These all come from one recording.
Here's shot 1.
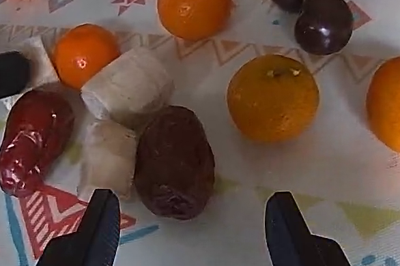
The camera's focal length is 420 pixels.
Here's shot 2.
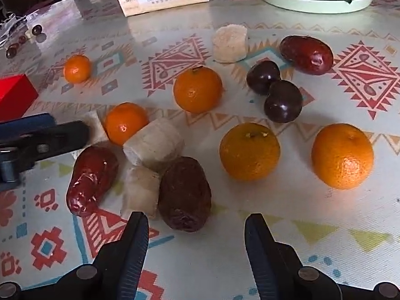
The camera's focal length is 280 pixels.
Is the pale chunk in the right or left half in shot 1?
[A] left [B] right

A

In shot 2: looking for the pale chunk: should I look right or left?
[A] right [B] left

B

